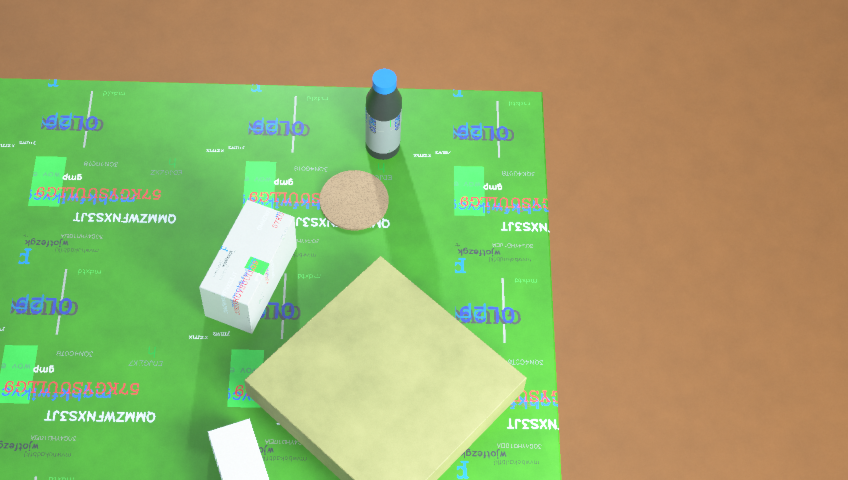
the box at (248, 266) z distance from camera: 1.70 metres
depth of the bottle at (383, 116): 1.79 metres
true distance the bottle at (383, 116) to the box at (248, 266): 0.26 metres
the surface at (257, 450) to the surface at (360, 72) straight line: 1.49 metres
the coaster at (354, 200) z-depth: 1.84 metres
